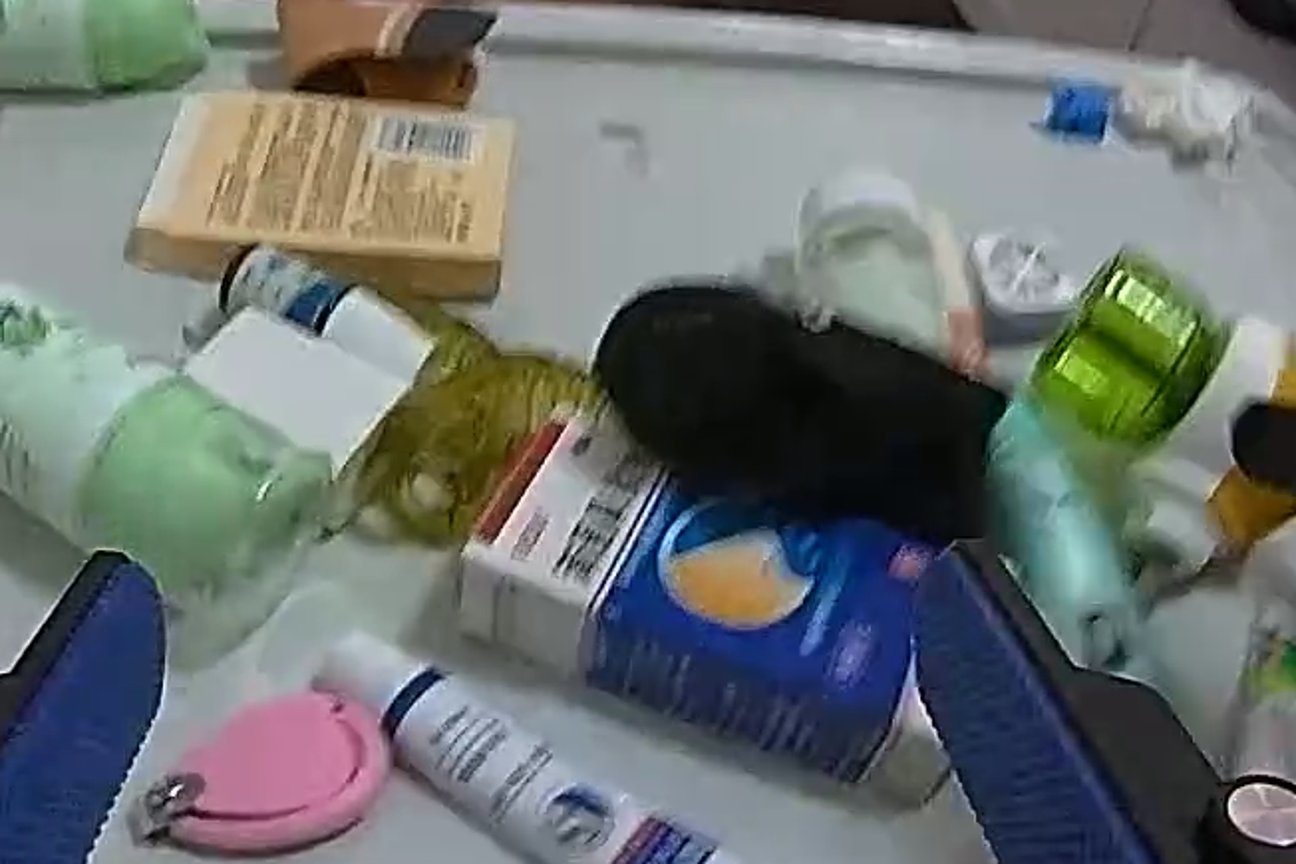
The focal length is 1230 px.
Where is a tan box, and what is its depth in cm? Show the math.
Position in the image: (330, 195)
Edges: (156, 173), (508, 213)
Apparent span = sqrt((508 - 156)^2 + (213 - 173)^2) = 354 px
True span: about 10.7 cm
Distance from the camera = focal length * true span / apparent span = 1230 * 10.7 / 354 = 37.2 cm
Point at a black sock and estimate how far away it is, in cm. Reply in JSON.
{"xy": [796, 392], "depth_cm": 24.0}
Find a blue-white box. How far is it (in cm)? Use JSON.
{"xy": [714, 612], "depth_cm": 24.5}
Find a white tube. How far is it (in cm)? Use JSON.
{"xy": [579, 819], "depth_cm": 22.4}
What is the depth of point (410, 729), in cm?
23.9
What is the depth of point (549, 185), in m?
0.390
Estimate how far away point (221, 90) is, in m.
0.410
